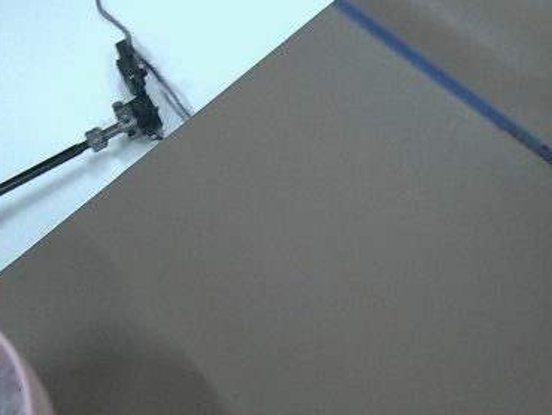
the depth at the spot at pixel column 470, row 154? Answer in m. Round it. 0.51 m
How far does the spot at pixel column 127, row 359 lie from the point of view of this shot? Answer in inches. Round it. 20 in
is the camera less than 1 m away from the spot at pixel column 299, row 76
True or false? True
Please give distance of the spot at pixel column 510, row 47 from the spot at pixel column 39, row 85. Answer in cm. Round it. 43 cm
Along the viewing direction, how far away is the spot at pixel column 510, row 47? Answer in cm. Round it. 55 cm
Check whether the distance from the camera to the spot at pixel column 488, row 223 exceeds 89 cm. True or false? False
